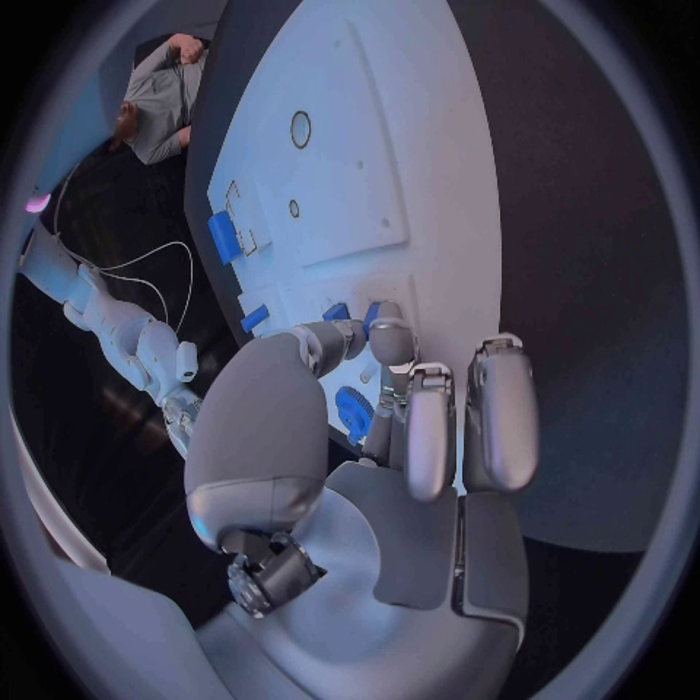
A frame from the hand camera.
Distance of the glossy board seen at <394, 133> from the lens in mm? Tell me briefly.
Around 78 millimetres.
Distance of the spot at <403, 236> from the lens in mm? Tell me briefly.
Around 102 millimetres.
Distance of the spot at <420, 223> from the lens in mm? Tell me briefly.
Around 97 millimetres.
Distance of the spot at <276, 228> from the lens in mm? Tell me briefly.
Around 179 millimetres.
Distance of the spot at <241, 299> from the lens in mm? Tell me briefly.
Around 319 millimetres.
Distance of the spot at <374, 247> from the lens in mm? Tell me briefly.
Around 115 millimetres.
